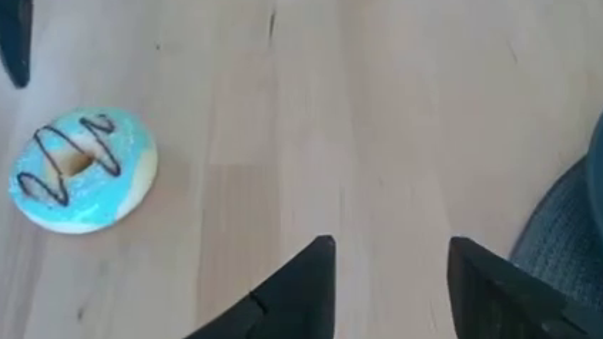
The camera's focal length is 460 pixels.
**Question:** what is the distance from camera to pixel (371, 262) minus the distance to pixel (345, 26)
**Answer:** -102 mm

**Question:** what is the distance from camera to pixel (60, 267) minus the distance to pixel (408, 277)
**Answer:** 40 mm

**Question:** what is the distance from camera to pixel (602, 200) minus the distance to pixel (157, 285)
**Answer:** -42 mm

